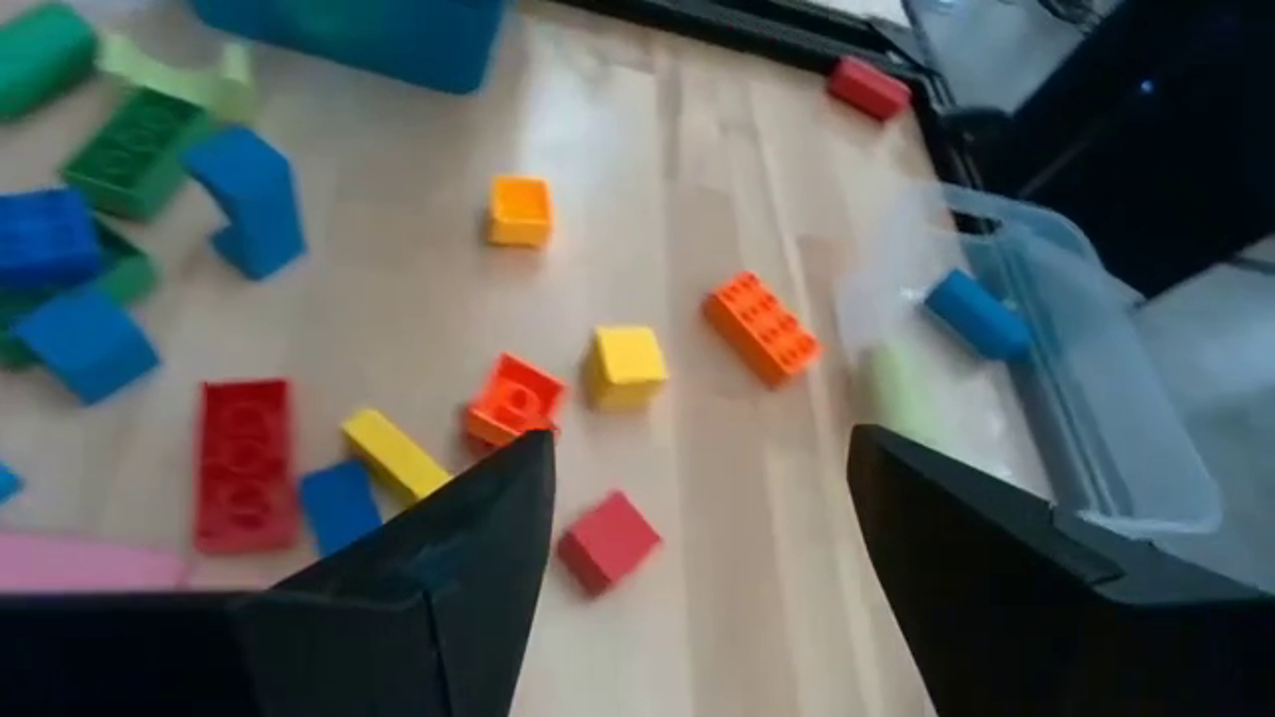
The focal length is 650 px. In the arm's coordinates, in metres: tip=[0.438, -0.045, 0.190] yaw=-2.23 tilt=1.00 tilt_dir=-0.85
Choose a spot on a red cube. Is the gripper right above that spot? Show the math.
Red cube: pixel (606, 538)
Going straight down, the gripper lands at: (529, 669)
Gap right in the image ≈ 0.023 m
Gap up in the image ≈ 0.046 m
Image right, in the arm's axes = (cos(yaw), sin(yaw)) = (cos(-2.23), sin(-2.23)) = (-0.612, -0.790)
Image up, in the arm's axes = (-sin(yaw), cos(yaw)) = (0.790, -0.612)
Move = gap right × image right + gap up × image up = 0.023 × (-0.612, -0.790) + 0.046 × (0.790, -0.612) = (0.022, -0.046) m
Target = tip + move = (0.438, -0.045) + (0.022, -0.046) = (0.460, -0.091) m
Length of the move = √(0.022² + (-0.046)²) = 0.051 m
Lined up (within 0.02 m)? 0.051 ≥ 0.02, so no
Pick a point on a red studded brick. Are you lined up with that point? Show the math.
Red studded brick: pixel (246, 463)
Going straight down, the gripper lands at: (529, 669)
Gap right in the image ≈ -0.120 m
Gap up in the image ≈ 0.063 m
Image right, in the arm's axes = (cos(yaw), sin(yaw)) = (cos(-2.23), sin(-2.23)) = (-0.612, -0.790)
Image up, in the arm's axes = (-sin(yaw), cos(yaw)) = (0.790, -0.612)
Move = gap right × image right + gap up × image up = -0.120 × (-0.612, -0.790) + 0.063 × (0.790, -0.612) = (0.123, 0.056) m
Target = tip + move = (0.438, -0.045) + (0.123, 0.056) = (0.561, 0.011) m
Length of the move = √(0.123² + 0.056²) = 0.135 m
Lined up (within 0.02 m)? 0.135 ≥ 0.02, so no
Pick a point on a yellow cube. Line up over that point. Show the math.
Yellow cube: pixel (628, 359)
Going straight down, the gripper lands at: (529, 669)
Gap right in the image ≈ 0.029 m
Gap up in the image ≈ 0.134 m
Image right, in the arm's axes = (cos(yaw), sin(yaw)) = (cos(-2.23), sin(-2.23)) = (-0.612, -0.790)
Image up, in the arm's axes = (-sin(yaw), cos(yaw)) = (0.790, -0.612)
Move = gap right × image right + gap up × image up = 0.029 × (-0.612, -0.790) + 0.134 × (0.790, -0.612) = (0.088, -0.105) m
Target = tip + move = (0.438, -0.045) + (0.088, -0.105) = (0.526, -0.150) m
Length of the move = √(0.088² + (-0.105)²) = 0.137 m
Lined up before the move (within 0.02 m)? 0.137 ≥ 0.02, so no
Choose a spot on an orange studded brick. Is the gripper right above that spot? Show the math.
Orange studded brick: pixel (760, 325)
Going straight down, the gripper lands at: (529, 669)
Gap right in the image ≈ 0.107 m
Gap up in the image ≈ 0.178 m
Image right, in the arm's axes = (cos(yaw), sin(yaw)) = (cos(-2.23), sin(-2.23)) = (-0.612, -0.790)
Image up, in the arm's axes = (-sin(yaw), cos(yaw)) = (0.790, -0.612)
Move = gap right × image right + gap up × image up = 0.107 × (-0.612, -0.790) + 0.178 × (0.790, -0.612) = (0.075, -0.193) m
Target = tip + move = (0.438, -0.045) + (0.075, -0.193) = (0.513, -0.238) m
Length of the move = √(0.075² + (-0.193)²) = 0.207 m
Lined up (within 0.02 m)? 0.207 ≥ 0.02, so no
